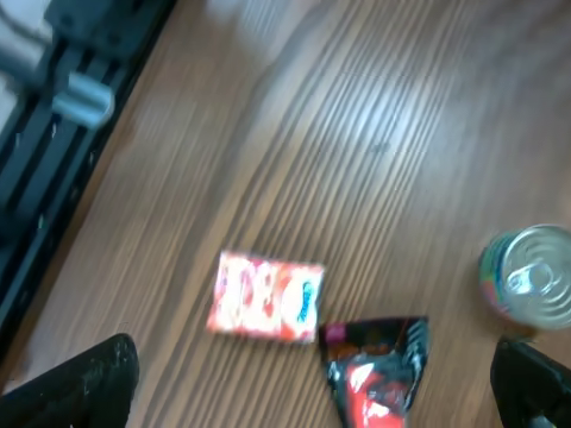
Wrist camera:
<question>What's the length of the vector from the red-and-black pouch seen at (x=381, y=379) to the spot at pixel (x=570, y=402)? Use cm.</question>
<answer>21.9cm</answer>
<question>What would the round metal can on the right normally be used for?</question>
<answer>Holding food or drink</answer>
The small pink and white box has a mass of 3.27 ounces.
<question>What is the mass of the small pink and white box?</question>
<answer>The small pink and white box has a mass of 3.27 ounces.</answer>
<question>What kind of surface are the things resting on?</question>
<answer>A brown wood-grain surface</answer>
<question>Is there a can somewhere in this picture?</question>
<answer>Yes, there is a can on the right side.</answer>
